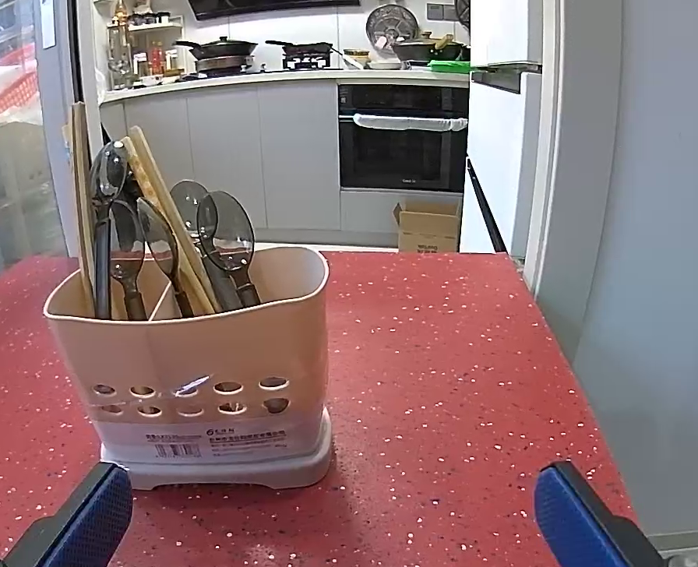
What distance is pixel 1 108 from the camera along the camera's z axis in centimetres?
68.6

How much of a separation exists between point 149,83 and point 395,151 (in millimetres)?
1355

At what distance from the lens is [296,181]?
2.10 m

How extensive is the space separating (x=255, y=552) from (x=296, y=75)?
1957 millimetres

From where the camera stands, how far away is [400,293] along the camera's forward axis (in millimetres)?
531

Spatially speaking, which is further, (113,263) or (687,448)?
(687,448)

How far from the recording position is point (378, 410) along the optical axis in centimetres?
35.5

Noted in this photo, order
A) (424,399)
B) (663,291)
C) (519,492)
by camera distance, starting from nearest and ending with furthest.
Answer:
1. (519,492)
2. (424,399)
3. (663,291)

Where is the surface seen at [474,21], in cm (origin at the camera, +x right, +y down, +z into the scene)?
(35.6, -74.7, 118.0)

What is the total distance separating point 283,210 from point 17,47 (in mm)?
1620

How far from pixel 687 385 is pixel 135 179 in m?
0.70

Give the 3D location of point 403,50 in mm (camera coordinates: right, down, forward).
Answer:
(242, -1033, 1934)

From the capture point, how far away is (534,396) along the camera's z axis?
362 millimetres

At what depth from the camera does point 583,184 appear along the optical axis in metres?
0.47

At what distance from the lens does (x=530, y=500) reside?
0.27 metres

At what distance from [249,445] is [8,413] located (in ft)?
0.83

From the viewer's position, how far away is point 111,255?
27.1 cm

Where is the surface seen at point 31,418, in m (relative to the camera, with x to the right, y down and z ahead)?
(-0.271, 0.109, 0.332)

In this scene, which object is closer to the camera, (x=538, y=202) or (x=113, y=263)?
(x=113, y=263)

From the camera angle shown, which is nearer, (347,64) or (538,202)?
(538,202)

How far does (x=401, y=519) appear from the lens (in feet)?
0.86

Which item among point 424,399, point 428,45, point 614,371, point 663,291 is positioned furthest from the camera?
point 428,45

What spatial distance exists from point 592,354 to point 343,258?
1.140 ft
